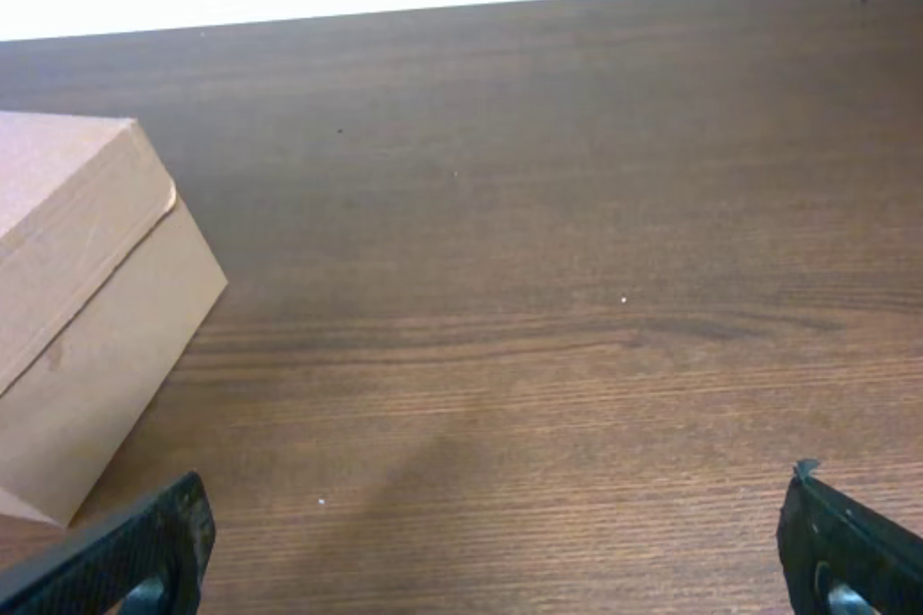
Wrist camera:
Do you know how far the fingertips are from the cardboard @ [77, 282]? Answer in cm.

20.1 centimeters

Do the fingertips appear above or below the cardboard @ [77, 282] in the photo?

below

